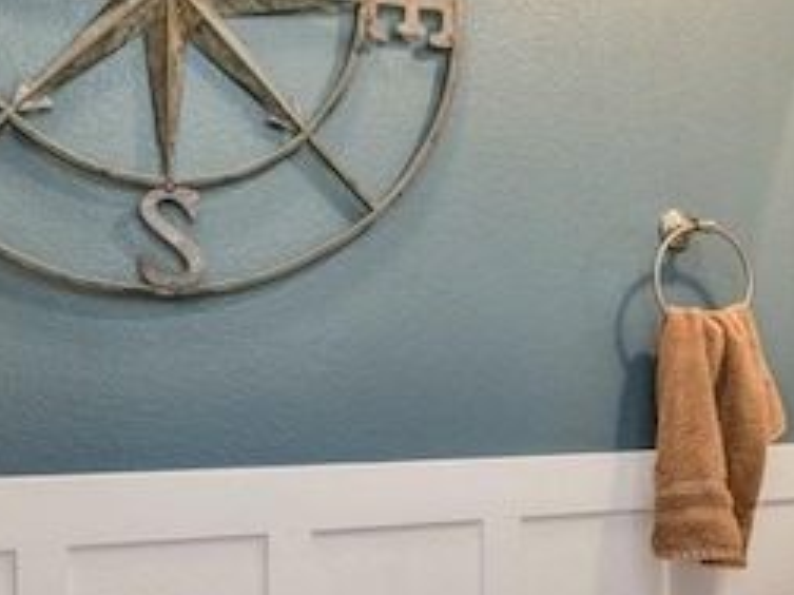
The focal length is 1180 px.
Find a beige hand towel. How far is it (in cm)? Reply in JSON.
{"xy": [713, 435], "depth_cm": 140.5}
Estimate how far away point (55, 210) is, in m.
1.300
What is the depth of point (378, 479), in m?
1.392
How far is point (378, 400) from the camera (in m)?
1.403
